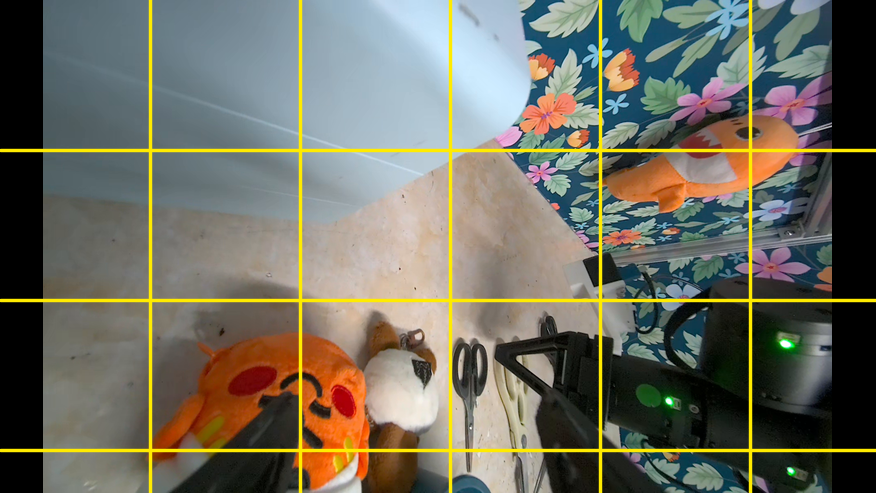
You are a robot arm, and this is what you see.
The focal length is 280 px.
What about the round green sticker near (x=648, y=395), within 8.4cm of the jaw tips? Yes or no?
No.

